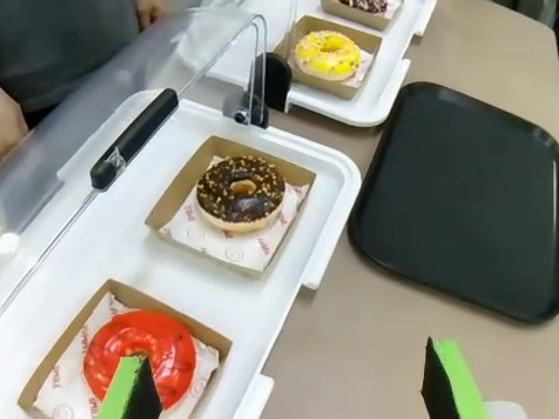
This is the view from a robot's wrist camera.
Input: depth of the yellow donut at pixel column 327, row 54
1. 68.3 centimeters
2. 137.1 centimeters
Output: 1
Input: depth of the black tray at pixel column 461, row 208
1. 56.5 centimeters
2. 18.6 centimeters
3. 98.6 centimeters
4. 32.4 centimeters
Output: 1
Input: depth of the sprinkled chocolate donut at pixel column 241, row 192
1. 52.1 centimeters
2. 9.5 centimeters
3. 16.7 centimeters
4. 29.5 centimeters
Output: 1
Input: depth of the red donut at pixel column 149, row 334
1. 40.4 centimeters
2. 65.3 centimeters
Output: 1
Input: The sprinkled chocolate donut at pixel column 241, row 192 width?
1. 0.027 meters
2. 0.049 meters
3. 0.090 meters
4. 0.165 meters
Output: 3
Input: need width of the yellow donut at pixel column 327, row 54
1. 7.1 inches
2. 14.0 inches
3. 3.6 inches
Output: 3
